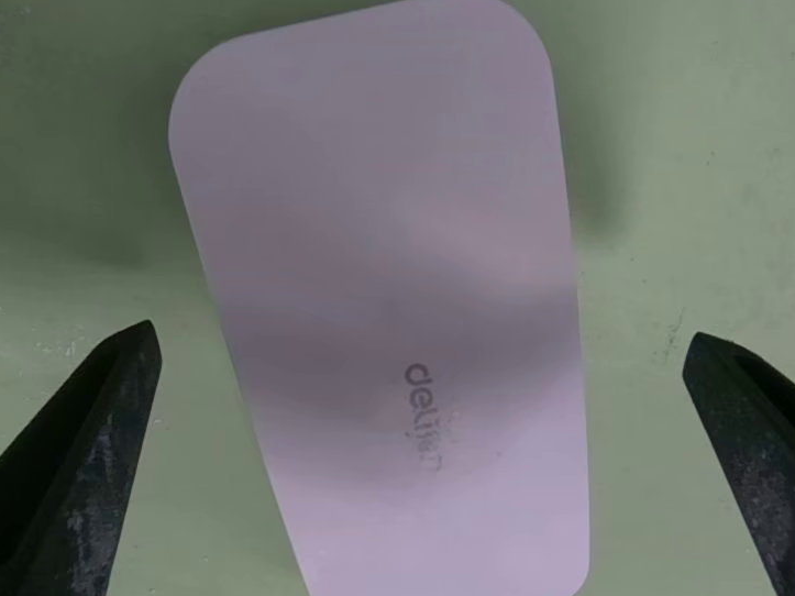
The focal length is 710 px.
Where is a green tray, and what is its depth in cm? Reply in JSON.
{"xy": [762, 194], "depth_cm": 15.2}
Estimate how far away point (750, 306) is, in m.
0.163
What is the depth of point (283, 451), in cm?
12.9
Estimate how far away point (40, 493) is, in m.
0.084
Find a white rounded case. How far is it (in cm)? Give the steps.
Pixel: (377, 304)
Opposite edges: (232, 363), (576, 285)
Apparent size = √((576 − 232)² + (363 − 285)²) = 353 px
True size ≈ 6.1 cm
Depth = focal length × true size ÷ apparent size = 710 × 6.1 ÷ 353 = 12.3 cm
